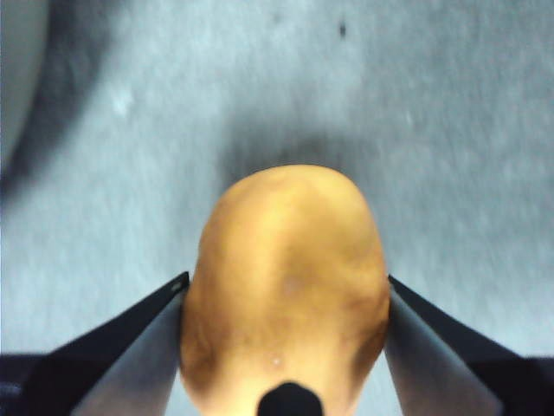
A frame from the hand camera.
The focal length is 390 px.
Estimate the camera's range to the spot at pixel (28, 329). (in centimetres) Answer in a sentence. Along the camera's viewing axis, the spot at pixel (28, 329) is 16.7 centimetres out.
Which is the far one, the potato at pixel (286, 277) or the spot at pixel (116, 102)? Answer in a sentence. When the potato at pixel (286, 277) and the spot at pixel (116, 102) are compared by camera distance, the farther is the spot at pixel (116, 102).
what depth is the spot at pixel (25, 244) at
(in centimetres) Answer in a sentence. In this image, the depth of the spot at pixel (25, 244) is roughly 16.2 centimetres.
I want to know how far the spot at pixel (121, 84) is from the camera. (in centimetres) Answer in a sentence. The distance between the lens and the spot at pixel (121, 84) is 15.1 centimetres.
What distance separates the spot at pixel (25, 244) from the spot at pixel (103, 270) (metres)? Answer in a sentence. From the spot at pixel (25, 244) to the spot at pixel (103, 270) it is 0.034 metres.
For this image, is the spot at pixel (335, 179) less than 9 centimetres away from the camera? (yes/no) no
